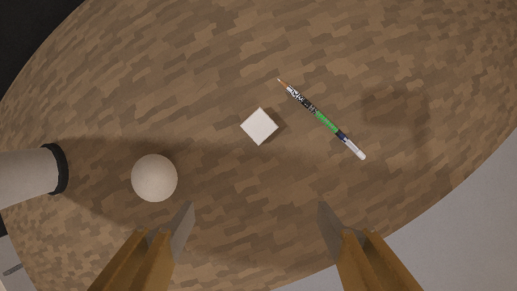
lateral correction for the pencil - Right by 8cm
in-plane offset from the gripper's centerline to the spot at (405,134) - Right by 20cm and up by 4cm
fingertips to the ball - Left by 11cm, up by 0cm and forward by 6cm
distance from fingertips to the block - 10cm
claw tip to the spot at (317,53) distance - 20cm
